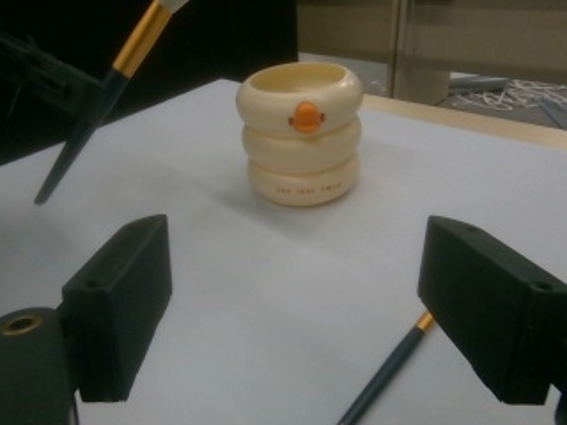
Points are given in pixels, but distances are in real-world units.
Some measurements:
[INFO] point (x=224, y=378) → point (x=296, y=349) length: 4.4 centimeters.
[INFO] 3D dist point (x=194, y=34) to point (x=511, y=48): 112.6 centimeters.
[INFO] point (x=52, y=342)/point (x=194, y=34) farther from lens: Point (x=194, y=34).
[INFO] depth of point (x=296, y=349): 22.2 centimeters.
